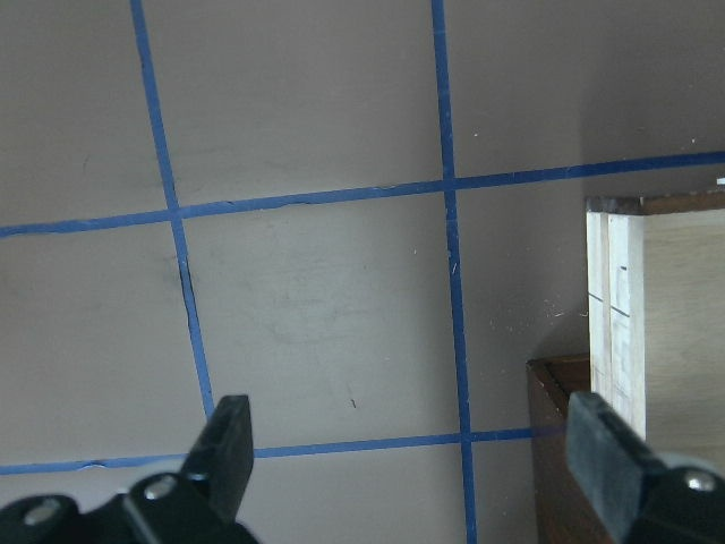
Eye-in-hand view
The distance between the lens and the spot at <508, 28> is 41.9 centimeters.
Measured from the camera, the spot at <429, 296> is 47.0 centimeters away.
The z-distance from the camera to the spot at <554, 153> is 43.9 centimeters.
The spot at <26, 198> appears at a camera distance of 46.3 centimeters.
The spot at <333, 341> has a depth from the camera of 48.2 centimeters.
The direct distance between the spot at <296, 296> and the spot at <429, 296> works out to 11.9 centimeters.
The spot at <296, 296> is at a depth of 47.4 centimeters.
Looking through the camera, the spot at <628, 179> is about 44.2 centimeters away.
